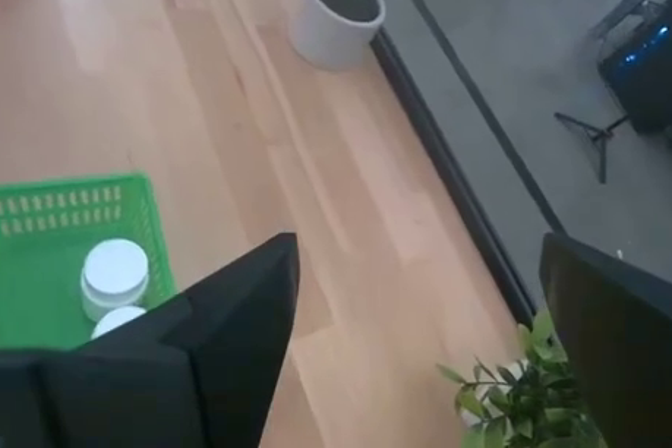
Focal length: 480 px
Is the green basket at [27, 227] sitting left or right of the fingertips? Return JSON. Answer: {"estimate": "left"}
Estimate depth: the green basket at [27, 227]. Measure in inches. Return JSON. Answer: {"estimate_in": 13.4}
